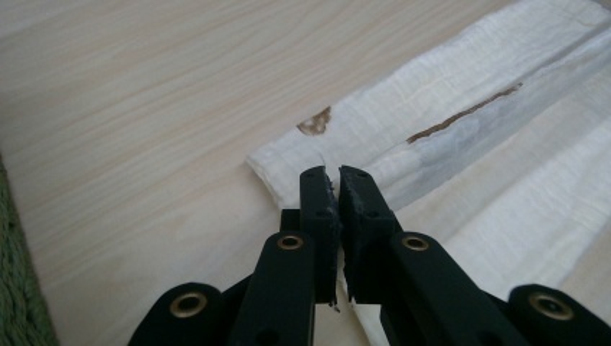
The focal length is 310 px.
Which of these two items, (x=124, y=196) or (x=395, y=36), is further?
(x=395, y=36)

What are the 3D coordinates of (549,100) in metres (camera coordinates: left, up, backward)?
(-0.171, 0.051, -0.218)

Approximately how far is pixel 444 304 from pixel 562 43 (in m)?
0.287

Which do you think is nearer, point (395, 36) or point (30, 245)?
point (30, 245)

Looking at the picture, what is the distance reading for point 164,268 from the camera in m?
0.166

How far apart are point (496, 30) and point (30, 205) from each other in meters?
0.355

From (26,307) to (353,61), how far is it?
246 mm

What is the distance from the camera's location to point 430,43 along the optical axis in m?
0.253

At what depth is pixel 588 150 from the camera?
0.646ft

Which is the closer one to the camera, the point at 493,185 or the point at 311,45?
the point at 493,185

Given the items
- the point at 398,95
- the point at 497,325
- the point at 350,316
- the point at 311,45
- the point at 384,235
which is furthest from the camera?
the point at 311,45

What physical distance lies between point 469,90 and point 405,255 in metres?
0.199

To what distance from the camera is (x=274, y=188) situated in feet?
0.613

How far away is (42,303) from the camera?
0.517 ft

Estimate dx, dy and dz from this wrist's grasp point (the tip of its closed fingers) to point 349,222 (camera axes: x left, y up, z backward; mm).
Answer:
(-3, -7, 25)

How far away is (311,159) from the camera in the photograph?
0.196m

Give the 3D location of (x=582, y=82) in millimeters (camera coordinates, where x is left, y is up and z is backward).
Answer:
(-203, 66, -227)

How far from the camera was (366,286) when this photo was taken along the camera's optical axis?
0.268ft

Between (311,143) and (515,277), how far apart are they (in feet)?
0.439

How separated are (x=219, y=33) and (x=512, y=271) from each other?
0.268 m

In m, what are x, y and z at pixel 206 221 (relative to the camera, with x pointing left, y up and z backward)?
(0.057, -0.027, -0.179)

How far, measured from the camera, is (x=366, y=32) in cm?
26.2

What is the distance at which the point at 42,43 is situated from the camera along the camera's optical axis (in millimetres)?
261

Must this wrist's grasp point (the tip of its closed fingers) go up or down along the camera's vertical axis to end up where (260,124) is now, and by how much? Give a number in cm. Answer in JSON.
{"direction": "up", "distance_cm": 4.1}

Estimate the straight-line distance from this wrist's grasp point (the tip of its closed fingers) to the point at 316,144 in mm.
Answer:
92

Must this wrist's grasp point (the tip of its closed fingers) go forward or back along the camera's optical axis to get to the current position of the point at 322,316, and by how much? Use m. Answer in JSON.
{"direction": "forward", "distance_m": 0.039}

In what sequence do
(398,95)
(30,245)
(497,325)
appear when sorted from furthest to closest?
(398,95), (30,245), (497,325)
